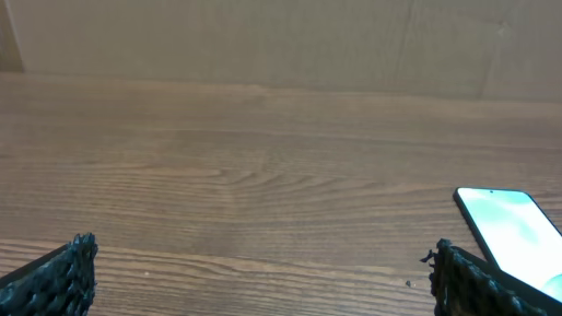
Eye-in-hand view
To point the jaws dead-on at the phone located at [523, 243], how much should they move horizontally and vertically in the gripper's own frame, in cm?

Right: 22.3 centimetres, then down: 14.8 centimetres

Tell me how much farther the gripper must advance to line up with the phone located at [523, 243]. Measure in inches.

6.5 inches

